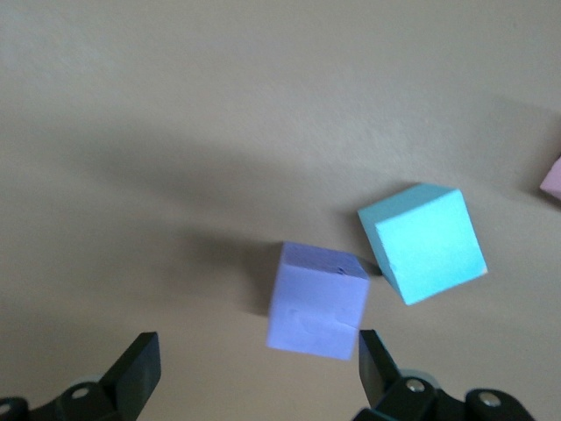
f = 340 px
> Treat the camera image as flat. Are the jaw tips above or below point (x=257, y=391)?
above
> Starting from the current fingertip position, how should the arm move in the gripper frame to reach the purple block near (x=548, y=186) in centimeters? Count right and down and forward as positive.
[21.1, -6.8, 9.5]
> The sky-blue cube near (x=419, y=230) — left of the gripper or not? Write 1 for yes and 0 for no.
0
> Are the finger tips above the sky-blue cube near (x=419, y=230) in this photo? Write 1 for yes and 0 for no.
0
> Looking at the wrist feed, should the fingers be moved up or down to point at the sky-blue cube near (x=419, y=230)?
up
